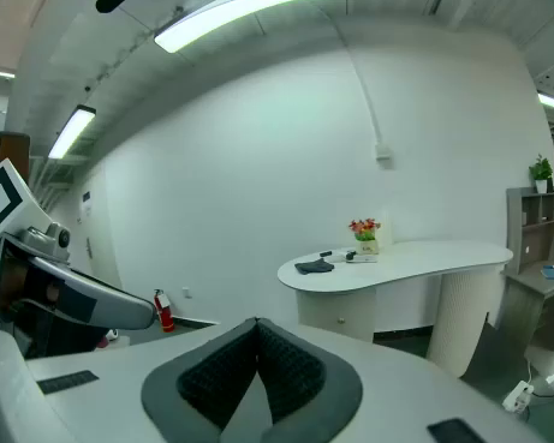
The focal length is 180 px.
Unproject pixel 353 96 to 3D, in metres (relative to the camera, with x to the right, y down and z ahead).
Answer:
(0.521, -0.829, 1.053)

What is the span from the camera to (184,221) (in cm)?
149.7

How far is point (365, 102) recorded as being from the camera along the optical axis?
1.037m

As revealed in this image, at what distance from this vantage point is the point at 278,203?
4.115 ft

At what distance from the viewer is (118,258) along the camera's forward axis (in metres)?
1.909

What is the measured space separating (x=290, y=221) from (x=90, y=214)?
322.4 cm

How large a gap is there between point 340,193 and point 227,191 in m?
0.813

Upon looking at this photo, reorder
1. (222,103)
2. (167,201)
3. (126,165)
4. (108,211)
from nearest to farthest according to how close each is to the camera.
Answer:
(222,103), (167,201), (126,165), (108,211)

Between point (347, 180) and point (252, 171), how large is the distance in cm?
65.0

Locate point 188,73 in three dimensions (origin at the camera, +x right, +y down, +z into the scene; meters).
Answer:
(-0.822, -1.460, 1.380)

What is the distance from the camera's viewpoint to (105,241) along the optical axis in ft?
6.536

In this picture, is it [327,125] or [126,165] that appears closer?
[327,125]

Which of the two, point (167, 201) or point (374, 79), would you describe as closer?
point (374, 79)

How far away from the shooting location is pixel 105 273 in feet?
6.888

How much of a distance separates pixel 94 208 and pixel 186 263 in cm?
214.7

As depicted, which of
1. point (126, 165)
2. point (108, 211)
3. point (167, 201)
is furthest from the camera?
point (108, 211)

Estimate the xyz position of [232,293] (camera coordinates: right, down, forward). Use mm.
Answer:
(-369, 607, 1425)

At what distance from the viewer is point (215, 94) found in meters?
1.320

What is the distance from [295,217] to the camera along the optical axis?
1230 mm

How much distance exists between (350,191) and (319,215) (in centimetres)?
25.0

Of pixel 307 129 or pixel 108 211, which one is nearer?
pixel 307 129

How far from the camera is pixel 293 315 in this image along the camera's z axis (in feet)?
4.223

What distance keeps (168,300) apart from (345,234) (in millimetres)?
1769
